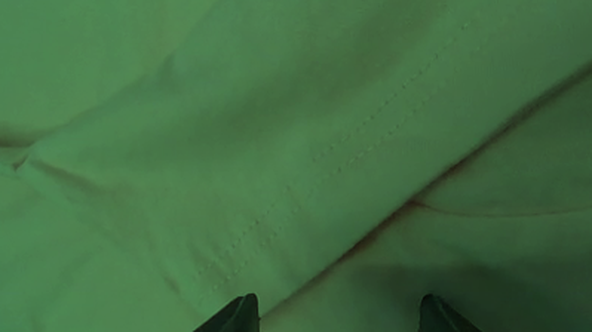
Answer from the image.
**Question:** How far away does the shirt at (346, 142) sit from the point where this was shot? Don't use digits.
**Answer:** sixteen centimetres

